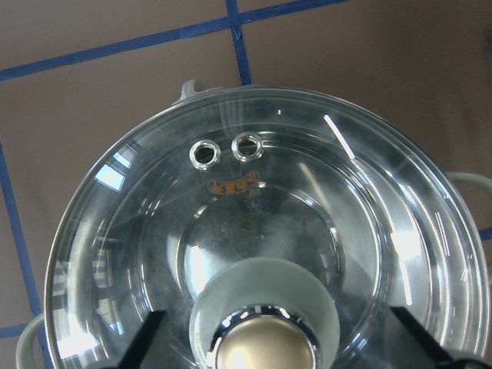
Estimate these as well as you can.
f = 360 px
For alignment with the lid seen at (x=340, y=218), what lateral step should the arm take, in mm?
right by 57
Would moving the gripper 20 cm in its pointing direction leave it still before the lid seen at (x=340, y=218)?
no
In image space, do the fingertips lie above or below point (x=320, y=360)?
above
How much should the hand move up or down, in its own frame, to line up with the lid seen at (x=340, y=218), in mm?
up by 24
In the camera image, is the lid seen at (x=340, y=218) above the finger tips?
yes
